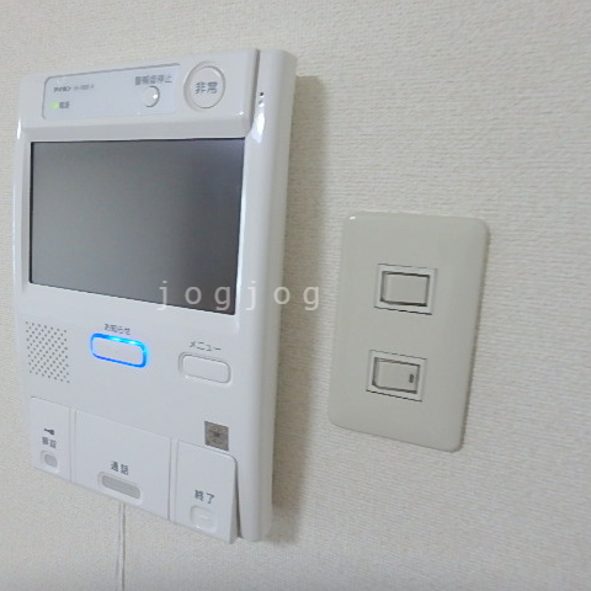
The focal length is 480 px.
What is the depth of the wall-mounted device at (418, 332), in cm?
24.8
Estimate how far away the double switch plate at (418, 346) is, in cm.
24.8
